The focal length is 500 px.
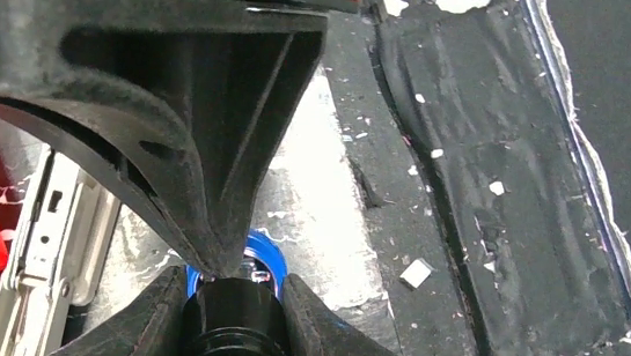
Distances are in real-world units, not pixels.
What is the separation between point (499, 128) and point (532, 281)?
0.069 meters

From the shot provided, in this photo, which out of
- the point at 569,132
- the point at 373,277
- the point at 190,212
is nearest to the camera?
the point at 190,212

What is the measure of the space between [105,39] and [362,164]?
180 millimetres

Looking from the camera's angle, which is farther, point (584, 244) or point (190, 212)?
point (584, 244)

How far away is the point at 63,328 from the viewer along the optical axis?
182 millimetres

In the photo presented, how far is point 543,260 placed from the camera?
23.1 centimetres

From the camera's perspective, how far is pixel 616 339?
8.88 inches

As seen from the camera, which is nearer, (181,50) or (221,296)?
(181,50)

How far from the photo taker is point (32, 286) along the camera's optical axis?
0.568ft

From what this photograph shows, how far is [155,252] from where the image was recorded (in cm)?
20.6

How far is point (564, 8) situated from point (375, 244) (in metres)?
0.141

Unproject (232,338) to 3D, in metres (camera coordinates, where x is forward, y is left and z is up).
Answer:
(0.107, 0.018, -0.036)

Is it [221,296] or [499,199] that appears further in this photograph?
[499,199]

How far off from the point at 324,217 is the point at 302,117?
0.151 feet

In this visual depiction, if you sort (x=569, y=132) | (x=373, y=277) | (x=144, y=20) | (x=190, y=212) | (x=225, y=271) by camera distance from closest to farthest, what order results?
(x=144, y=20) < (x=190, y=212) < (x=225, y=271) < (x=373, y=277) < (x=569, y=132)

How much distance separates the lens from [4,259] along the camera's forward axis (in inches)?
6.77

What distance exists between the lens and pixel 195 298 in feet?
0.399

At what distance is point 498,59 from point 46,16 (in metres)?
0.231

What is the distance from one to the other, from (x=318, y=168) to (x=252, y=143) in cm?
9.6

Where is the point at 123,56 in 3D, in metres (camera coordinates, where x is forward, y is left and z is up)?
(0.073, 0.029, 0.018)

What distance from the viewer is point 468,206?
0.765ft

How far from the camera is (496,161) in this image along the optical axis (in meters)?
0.239

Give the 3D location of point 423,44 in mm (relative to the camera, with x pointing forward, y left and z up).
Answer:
(248, -49, 62)
